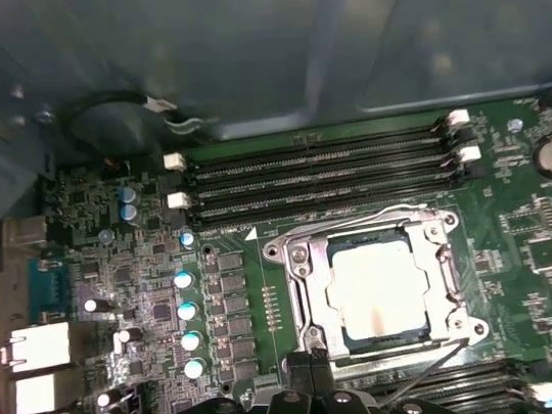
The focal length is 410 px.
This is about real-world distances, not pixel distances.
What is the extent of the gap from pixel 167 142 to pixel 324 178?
0.276 ft

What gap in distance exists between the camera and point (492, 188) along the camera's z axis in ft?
0.71

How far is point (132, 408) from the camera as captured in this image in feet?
0.59

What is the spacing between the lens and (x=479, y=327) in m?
0.20

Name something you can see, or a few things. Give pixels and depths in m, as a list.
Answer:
- motherboard socket [306,279]: 0.197 m
- cpu [381,294]: 0.193 m

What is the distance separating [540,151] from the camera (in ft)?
0.70

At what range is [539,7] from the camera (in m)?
0.15

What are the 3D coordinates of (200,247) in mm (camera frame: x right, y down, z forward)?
(-38, 21, 206)

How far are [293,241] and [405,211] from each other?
6.0 centimetres

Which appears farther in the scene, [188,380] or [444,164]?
[444,164]

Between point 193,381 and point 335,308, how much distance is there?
0.07m

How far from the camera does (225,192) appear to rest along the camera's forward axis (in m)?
0.21

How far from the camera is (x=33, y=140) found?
163mm

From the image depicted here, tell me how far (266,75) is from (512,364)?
6.91 inches

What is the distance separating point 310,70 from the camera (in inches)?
6.85

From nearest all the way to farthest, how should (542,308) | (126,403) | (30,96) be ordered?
(30,96), (126,403), (542,308)

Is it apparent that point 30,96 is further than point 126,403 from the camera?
No

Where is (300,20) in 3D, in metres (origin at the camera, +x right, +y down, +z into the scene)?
(0.009, -0.066, 0.143)
